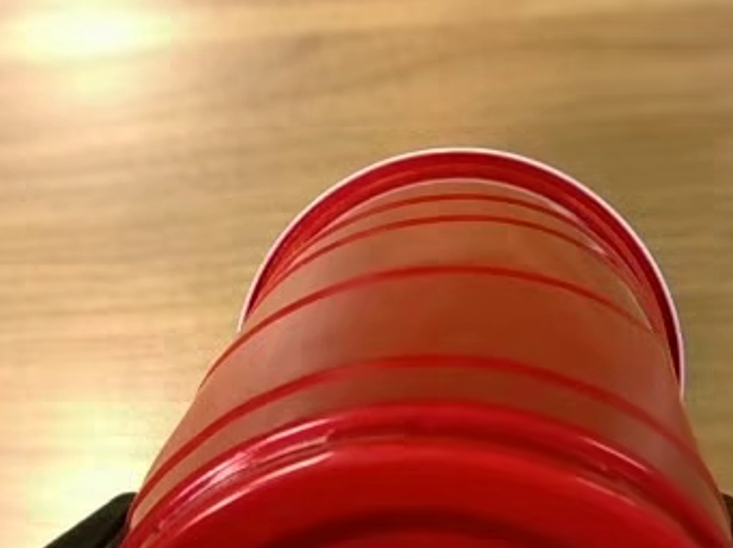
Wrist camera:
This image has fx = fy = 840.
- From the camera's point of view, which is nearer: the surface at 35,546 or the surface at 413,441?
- The surface at 413,441.
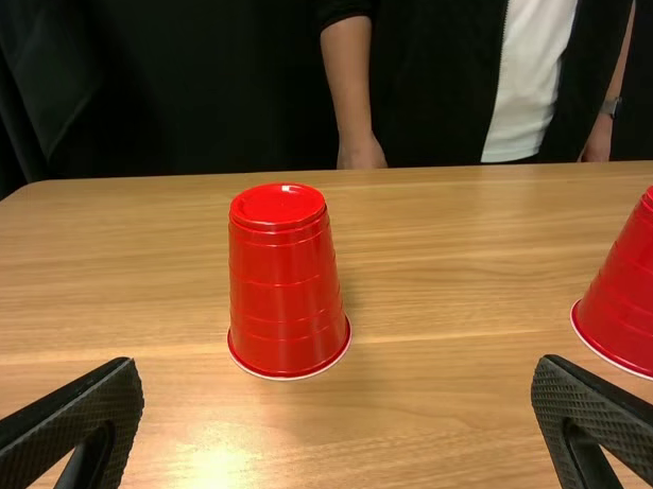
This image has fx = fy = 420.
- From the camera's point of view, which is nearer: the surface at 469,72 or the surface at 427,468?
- The surface at 427,468.
